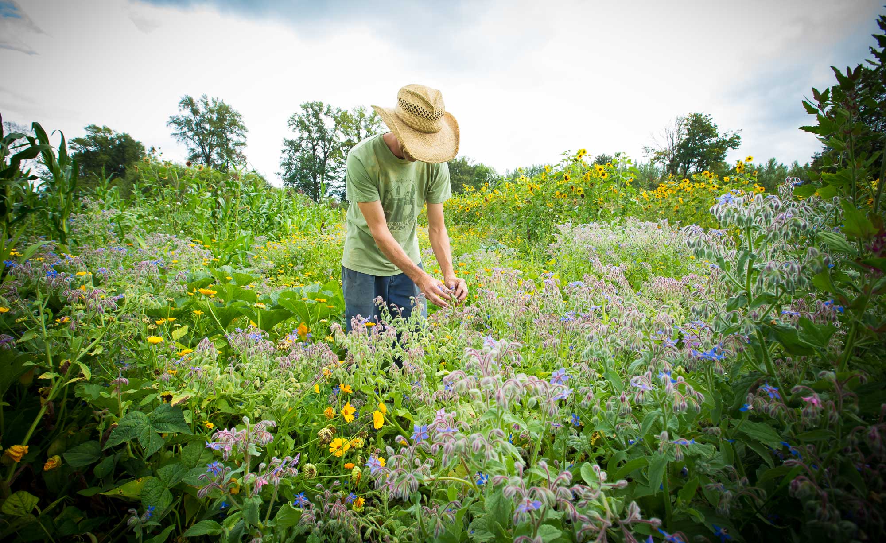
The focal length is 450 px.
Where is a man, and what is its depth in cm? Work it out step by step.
Pixel: (398, 207)
Edge pixels: (376, 320), (417, 85)
Apparent size = √((417 - 376)² + (320 - 85)²) = 239 px
Actual size ≈ 95.6 cm
Depth = focal length · actual size / apparent size = 450 · 95.6 / 239 = 180.0 cm
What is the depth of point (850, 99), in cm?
99.8
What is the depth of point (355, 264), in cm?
187.8
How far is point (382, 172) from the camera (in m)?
1.772
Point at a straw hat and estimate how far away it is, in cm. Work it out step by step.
Pixel: (421, 124)
Edge pixels: (397, 92), (452, 158)
Apparent size = √((452 - 397)² + (158 - 92)²) = 86 px
Actual size ≈ 31.4 cm
Depth = focal length · actual size / apparent size = 450 · 31.4 / 86 = 164.3 cm
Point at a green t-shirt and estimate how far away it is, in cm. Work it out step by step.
Pixel: (394, 199)
Edge pixels: (367, 272), (399, 158)
Apparent size = √((399 - 367)² + (272 - 158)²) = 118 px
Actual size ≈ 49.2 cm
Depth = focal length · actual size / apparent size = 450 · 49.2 / 118 = 187.6 cm
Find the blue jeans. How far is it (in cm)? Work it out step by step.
Pixel: (374, 288)
Edge pixels: (343, 292), (425, 303)
Apparent size = √((425 - 343)² + (303 - 292)²) = 83 px
Actual size ≈ 34.9 cm
Depth = focal length · actual size / apparent size = 450 · 34.9 / 83 = 189.2 cm
